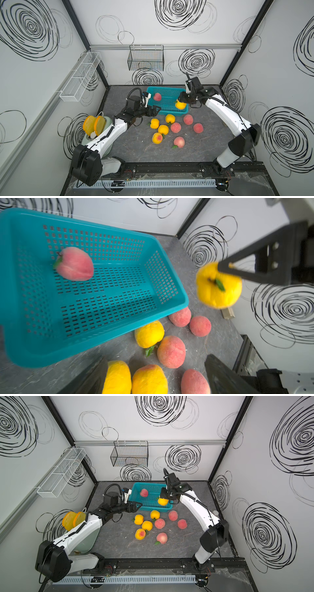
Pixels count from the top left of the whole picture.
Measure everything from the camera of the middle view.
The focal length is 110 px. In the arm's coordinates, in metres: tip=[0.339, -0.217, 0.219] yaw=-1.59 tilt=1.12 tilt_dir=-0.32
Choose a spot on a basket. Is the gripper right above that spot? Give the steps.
Basket: at (101, 299)
Where the gripper would land: (114, 365)
Offset right in the picture ≈ -0.049 m
Offset up in the picture ≈ 0.148 m
Picture right, in the arm's axes = (cos(yaw), sin(yaw)) = (cos(-1.59), sin(-1.59)) = (-0.019, -1.000)
Picture up, in the arm's axes = (-sin(yaw), cos(yaw)) = (1.000, -0.019)
Move = offset right * picture right + offset up * picture up = -0.049 * (-0.019, -1.000) + 0.148 * (1.000, -0.019) = (0.149, 0.046) m
New position = tip + move = (0.339, -0.217) + (0.149, 0.046) = (0.488, -0.171) m
Distance to move = sqrt(0.149^2 + 0.046^2) = 0.156 m
Lined up (within 0.02 m)? 0.156 >= 0.02, so no
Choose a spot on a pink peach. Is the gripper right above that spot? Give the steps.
Pink peach: at (75, 264)
Where the gripper would land: (114, 365)
Offset right in the picture ≈ -0.123 m
Offset up in the picture ≈ 0.182 m
Picture right, in the arm's axes = (cos(yaw), sin(yaw)) = (cos(-1.59), sin(-1.59)) = (-0.019, -1.000)
Picture up, in the arm's axes = (-sin(yaw), cos(yaw)) = (1.000, -0.019)
Move = offset right * picture right + offset up * picture up = -0.123 * (-0.019, -1.000) + 0.182 * (1.000, -0.019) = (0.184, 0.120) m
New position = tip + move = (0.339, -0.217) + (0.184, 0.120) = (0.523, -0.097) m
Distance to move = sqrt(0.184^2 + 0.120^2) = 0.220 m
Lined up (within 0.02 m)? 0.220 >= 0.02, so no
